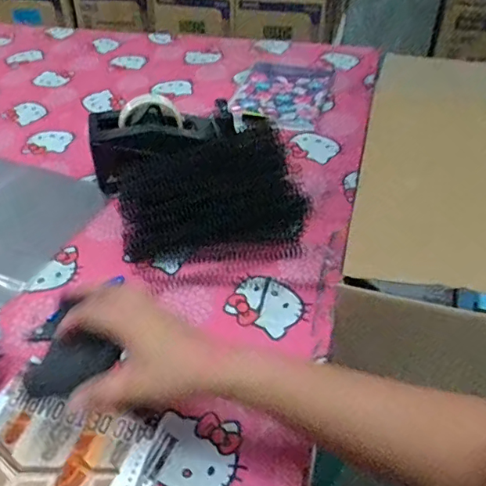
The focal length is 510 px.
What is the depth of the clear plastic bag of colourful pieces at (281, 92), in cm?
92.0
